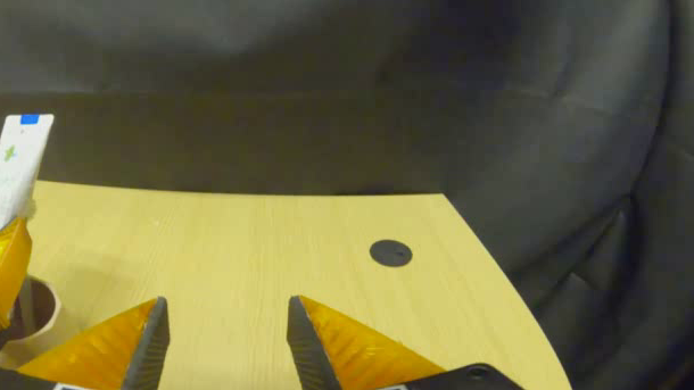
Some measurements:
depth to the surface at 122,143: 42.5 cm
depth to the desktop near 230,260: 37.7 cm
depth to the cup near 38,312: 19.5 cm
depth to the surface at 88,321: 25.9 cm
depth to the surface at 385,90: 44.4 cm
